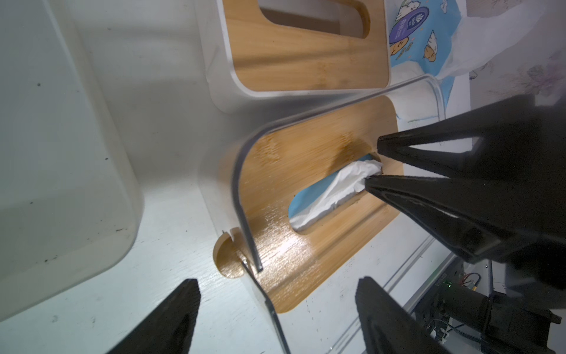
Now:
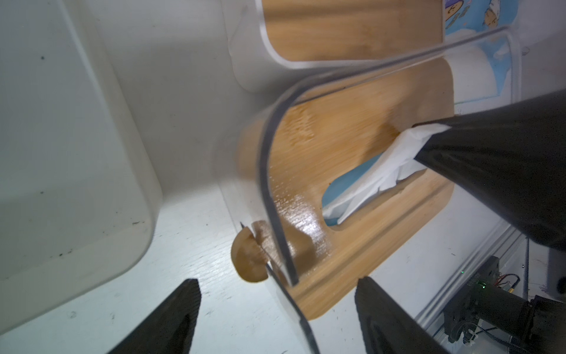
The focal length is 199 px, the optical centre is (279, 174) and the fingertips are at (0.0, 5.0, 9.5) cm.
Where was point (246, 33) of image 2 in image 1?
[219, 70]
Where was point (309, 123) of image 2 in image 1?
[276, 148]
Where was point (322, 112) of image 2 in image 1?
[286, 140]
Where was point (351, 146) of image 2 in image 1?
[311, 165]
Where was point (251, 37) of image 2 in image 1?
[225, 76]
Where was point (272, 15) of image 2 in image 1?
[240, 64]
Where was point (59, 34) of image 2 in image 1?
[56, 65]
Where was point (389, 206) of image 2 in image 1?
[347, 214]
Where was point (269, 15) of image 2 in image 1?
[238, 64]
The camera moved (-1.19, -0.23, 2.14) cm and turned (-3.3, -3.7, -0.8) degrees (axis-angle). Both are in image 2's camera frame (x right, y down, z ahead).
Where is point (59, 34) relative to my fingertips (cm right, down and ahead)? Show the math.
Same point in image 1: (56, 65)
Lens distortion: small
With the camera's turn undone = (56, 65) rotated by (3.3, 3.7, 0.8) degrees = (78, 55)
Parallax in y = 55 - 34 = 21 px
Pixels from centre = 55 - 174 = -119 px
Depth = (focal length * move down - pixels from centre * move ahead) / parallax = (199 * (-0.23) - (-119) * 2.14) / 21 = (-45.77 - (-254.66)) / 21 = 208.89 / 21 = 9.9 cm
Right of the camera ≈ -11.0 cm
Down from the camera ≈ -6.6 cm
Offset = (right, down, depth) - fingertips = (-11.0, -6.6, 9.9) - (0.0, 5.0, 9.5) = (-11.0, -11.6, 0.4) cm
Between the fingers? no
